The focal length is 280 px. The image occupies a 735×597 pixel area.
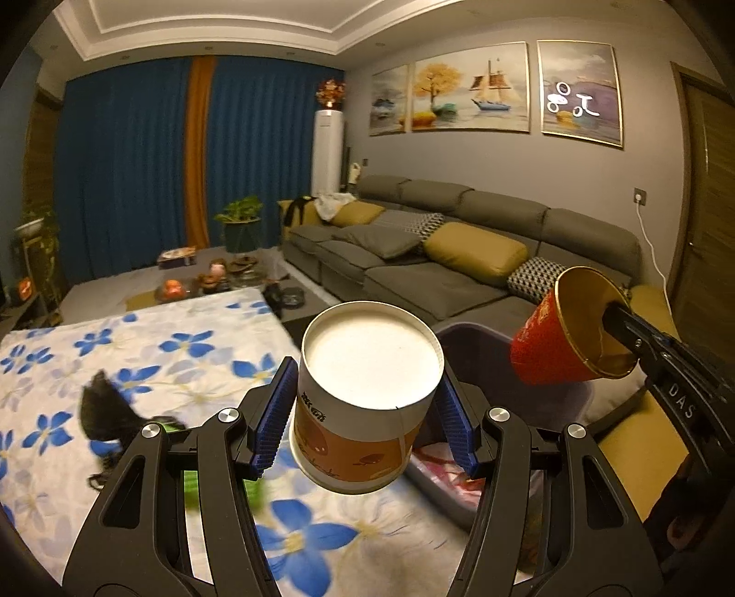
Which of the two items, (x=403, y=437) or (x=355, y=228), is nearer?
(x=403, y=437)

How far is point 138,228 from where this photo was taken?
2300mm

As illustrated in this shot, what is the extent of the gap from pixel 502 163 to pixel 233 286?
193.6 centimetres

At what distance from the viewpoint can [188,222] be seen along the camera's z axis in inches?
104.94

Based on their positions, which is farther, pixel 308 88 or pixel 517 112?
pixel 308 88

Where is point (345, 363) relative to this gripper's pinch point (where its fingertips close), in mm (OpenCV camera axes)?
(-6, -10, -36)

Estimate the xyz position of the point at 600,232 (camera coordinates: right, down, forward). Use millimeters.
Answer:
(1349, -345, 1144)

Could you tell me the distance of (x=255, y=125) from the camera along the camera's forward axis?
8.778 ft

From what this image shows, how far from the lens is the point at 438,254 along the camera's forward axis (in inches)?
69.21

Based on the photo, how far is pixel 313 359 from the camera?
9.4cm

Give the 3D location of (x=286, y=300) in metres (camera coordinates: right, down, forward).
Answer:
(-0.313, 0.032, 1.102)

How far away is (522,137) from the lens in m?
1.533

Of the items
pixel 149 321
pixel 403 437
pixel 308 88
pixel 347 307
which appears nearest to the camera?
pixel 403 437

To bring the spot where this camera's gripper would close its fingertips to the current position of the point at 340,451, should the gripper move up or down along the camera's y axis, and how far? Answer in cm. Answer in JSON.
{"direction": "down", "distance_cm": 2.6}

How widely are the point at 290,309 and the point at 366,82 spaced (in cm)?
306.0

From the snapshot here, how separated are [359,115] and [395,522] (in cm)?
360.1

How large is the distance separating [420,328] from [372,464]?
0.200 feet

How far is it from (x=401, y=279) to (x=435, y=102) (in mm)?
1778

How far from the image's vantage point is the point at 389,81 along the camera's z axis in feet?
7.817

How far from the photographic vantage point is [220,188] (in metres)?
2.758

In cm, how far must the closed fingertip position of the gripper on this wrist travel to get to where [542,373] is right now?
10.8

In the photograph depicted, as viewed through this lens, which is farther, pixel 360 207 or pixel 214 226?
pixel 214 226

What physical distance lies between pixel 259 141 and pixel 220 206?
0.897 meters

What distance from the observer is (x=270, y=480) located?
214 millimetres

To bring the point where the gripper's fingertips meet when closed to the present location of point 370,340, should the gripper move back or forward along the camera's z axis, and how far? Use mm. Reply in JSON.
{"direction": "back", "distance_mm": 25}

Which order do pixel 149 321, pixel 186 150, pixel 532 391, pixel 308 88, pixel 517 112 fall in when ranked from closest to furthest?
pixel 532 391, pixel 149 321, pixel 517 112, pixel 186 150, pixel 308 88

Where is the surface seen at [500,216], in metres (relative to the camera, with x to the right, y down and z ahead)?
(0.898, -0.501, 1.645)
